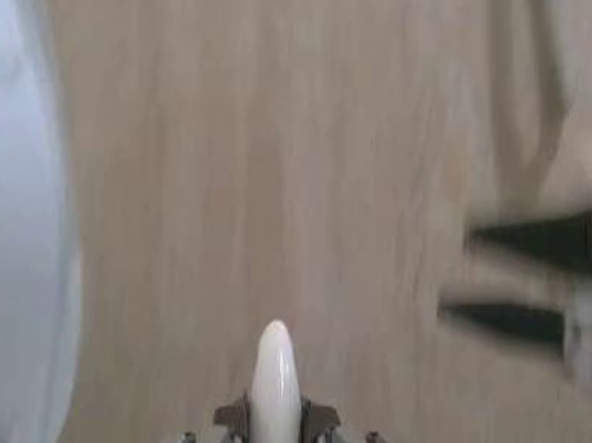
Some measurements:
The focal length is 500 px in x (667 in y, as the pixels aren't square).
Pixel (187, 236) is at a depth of 21.5 inches.
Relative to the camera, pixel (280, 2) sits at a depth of 21.7 inches.
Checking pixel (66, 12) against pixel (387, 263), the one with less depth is pixel (387, 263).
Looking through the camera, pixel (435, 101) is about 19.3 inches away.
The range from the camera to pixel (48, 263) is 9.0 inches.
